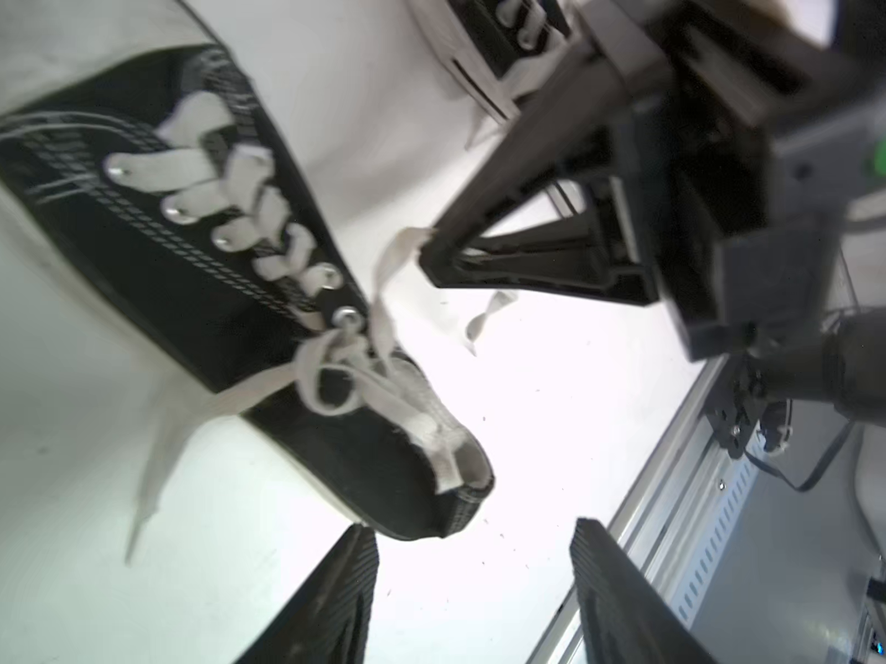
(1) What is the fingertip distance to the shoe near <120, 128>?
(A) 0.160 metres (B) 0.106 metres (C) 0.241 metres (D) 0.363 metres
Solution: A
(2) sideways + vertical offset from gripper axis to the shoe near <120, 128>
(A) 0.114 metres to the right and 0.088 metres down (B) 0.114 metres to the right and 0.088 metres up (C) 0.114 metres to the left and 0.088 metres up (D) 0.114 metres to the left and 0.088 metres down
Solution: C
